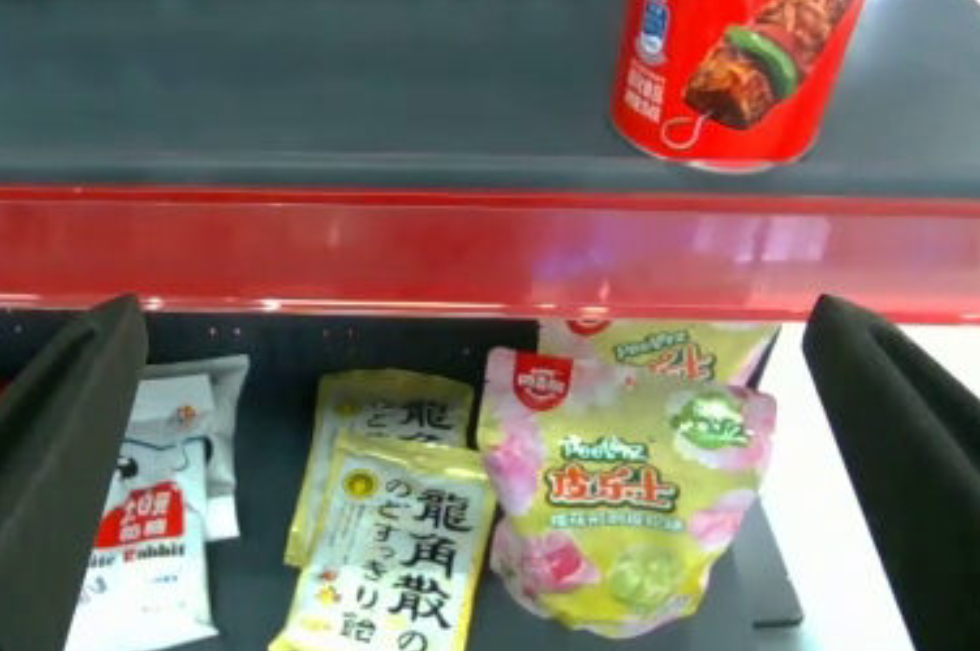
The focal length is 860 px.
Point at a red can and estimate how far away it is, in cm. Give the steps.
Location: (746, 1)
Endpoints: (629, 10), (852, 31)
Apparent size = sqrt((852 - 629)^2 + (31 - 10)^2) = 224 px
True size: about 6.2 cm
Distance from the camera = focal length * true size / apparent size = 860 * 6.2 / 224 = 23.8 cm
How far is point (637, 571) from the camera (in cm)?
57.2
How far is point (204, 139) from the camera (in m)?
0.276
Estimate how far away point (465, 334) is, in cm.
74.1
